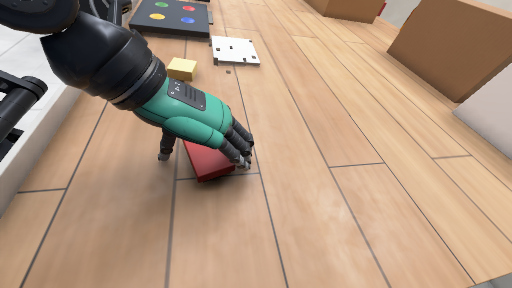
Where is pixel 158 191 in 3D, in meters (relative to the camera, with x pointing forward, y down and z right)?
(0.262, 0.066, -0.135)

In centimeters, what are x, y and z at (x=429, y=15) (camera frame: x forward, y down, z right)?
(66.9, -45.6, 61.6)

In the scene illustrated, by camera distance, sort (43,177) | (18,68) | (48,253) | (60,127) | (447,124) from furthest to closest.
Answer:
(18,68), (447,124), (60,127), (43,177), (48,253)

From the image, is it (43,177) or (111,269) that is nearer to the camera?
(111,269)

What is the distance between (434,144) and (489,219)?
17.6cm

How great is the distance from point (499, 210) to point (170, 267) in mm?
561

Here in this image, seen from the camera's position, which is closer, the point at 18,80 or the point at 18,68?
the point at 18,80

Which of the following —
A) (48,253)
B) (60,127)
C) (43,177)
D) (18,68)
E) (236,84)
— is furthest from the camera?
(18,68)

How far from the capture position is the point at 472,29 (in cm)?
56.5

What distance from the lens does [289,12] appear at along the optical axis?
0.986 m

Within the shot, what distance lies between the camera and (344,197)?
0.308 m

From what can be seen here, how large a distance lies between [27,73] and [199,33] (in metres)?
2.000

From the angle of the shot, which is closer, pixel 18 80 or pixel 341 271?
pixel 341 271

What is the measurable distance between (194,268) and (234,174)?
0.432ft

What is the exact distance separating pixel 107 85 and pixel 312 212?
11.07 inches

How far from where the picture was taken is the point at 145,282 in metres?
0.198

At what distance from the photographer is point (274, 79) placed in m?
0.514

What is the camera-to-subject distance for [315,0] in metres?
1.108

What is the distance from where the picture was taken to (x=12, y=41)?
1.805m

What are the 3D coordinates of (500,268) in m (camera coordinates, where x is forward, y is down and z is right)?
(0.275, 0.182, 0.357)

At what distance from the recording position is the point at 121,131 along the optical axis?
0.316 meters

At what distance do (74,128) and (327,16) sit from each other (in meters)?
1.228

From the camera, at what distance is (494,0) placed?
7.996 ft
